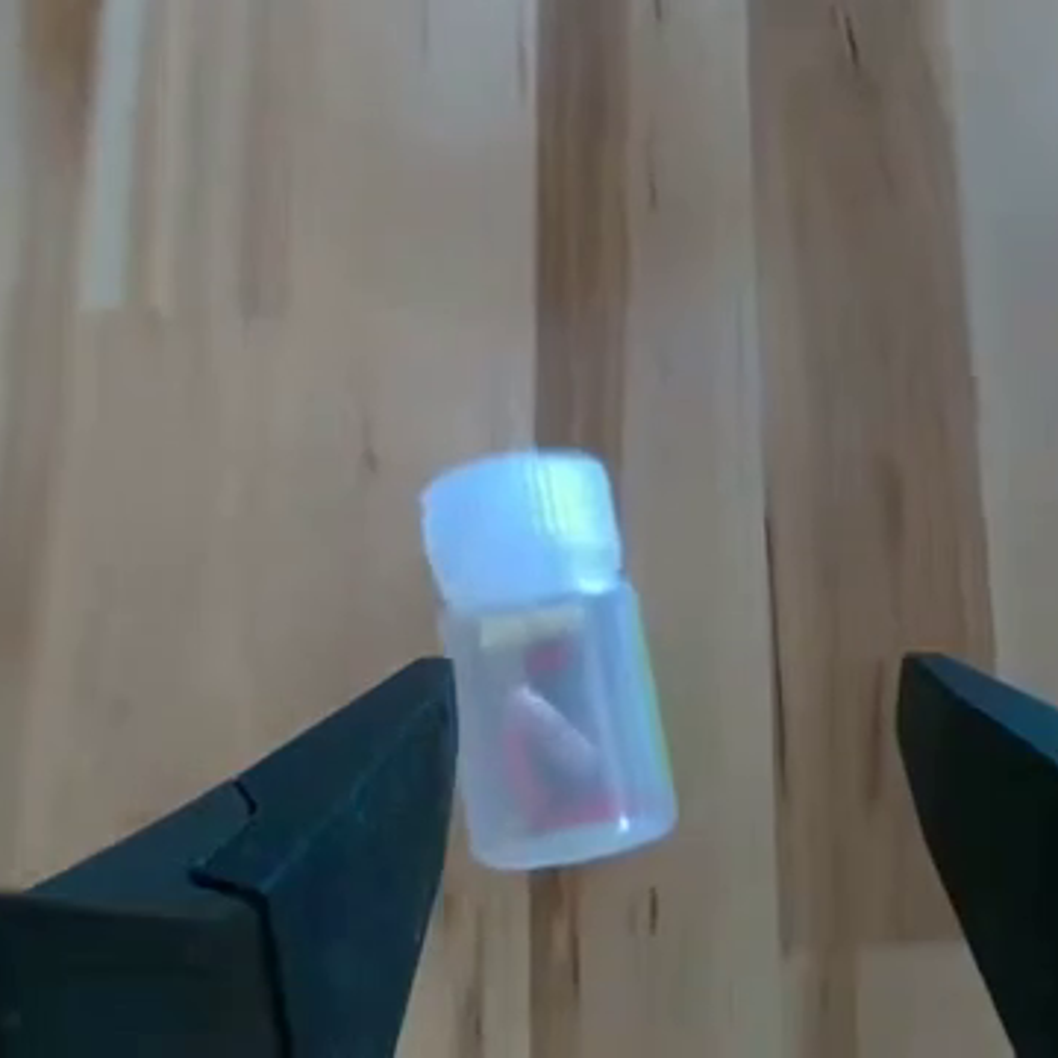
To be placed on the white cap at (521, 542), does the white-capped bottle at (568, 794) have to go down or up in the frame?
up
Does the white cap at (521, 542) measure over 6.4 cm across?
no
